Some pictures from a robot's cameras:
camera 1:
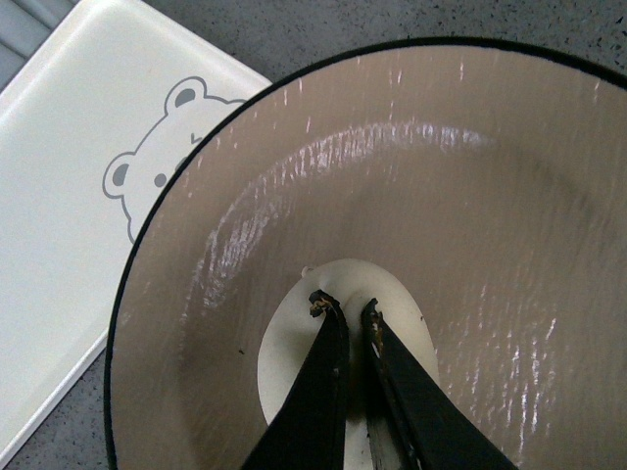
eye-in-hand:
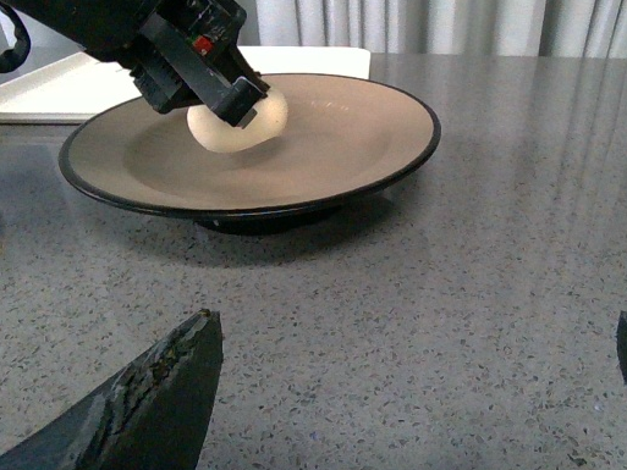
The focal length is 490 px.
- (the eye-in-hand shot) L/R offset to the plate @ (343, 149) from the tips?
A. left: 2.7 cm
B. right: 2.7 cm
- A
